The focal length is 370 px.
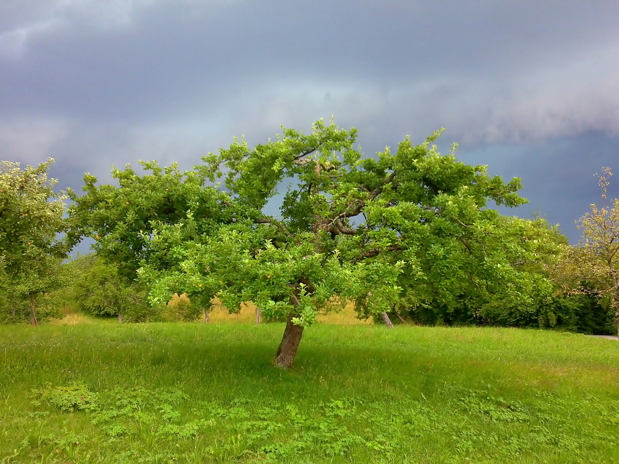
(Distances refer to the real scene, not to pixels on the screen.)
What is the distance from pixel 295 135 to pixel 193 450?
10.9 metres

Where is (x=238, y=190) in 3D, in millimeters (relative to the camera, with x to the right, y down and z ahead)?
(-2589, -1519, 13672)

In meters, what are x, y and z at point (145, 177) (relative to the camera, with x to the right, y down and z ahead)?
(-6.11, -2.05, 13.95)

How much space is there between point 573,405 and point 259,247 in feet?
36.9

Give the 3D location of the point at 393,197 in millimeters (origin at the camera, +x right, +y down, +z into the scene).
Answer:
(2942, -1190, 13008)

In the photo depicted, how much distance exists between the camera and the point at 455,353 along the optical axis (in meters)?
19.4

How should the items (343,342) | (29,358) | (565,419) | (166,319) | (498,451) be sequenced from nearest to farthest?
1. (498,451)
2. (565,419)
3. (29,358)
4. (343,342)
5. (166,319)

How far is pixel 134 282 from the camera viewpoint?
14711mm

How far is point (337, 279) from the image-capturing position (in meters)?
9.45

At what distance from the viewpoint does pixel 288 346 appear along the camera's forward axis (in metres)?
14.2

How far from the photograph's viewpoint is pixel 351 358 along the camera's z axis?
54.0 ft

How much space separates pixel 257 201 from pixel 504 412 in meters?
10.5

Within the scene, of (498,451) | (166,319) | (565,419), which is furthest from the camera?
(166,319)

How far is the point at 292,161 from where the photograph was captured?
1415cm

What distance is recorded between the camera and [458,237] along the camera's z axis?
1252 cm

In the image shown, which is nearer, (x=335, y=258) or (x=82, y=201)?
(x=335, y=258)

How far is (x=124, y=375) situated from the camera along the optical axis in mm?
12141

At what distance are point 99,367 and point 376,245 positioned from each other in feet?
33.4

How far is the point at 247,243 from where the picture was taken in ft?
34.4

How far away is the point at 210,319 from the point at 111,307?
479 inches

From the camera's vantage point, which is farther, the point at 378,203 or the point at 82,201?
the point at 82,201

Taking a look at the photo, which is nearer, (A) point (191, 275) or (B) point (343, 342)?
(A) point (191, 275)

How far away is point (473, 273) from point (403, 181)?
13.1 ft
